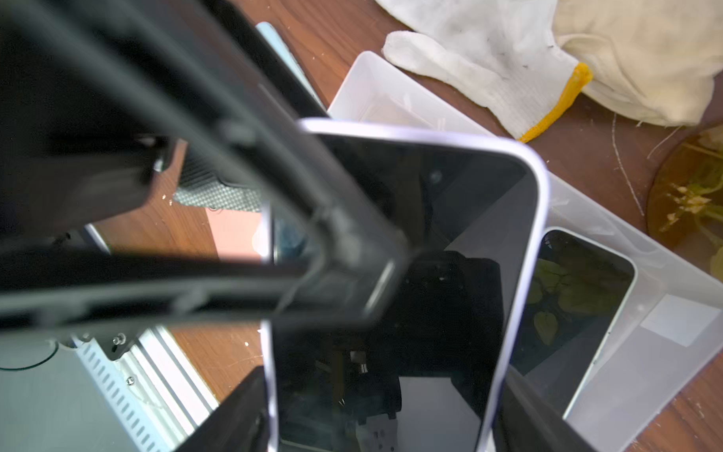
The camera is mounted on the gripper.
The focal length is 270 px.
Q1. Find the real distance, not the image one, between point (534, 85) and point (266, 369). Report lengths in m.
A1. They're about 0.249m apart.

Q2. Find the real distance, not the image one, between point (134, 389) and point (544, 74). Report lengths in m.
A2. They're about 0.516m apart.

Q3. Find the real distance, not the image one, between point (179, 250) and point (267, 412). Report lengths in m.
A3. They're about 0.282m apart.

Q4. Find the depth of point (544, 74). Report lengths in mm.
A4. The depth is 201mm.

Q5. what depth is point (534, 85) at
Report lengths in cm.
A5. Looks like 20.5cm.

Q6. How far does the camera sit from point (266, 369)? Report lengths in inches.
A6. That's 3.4in.

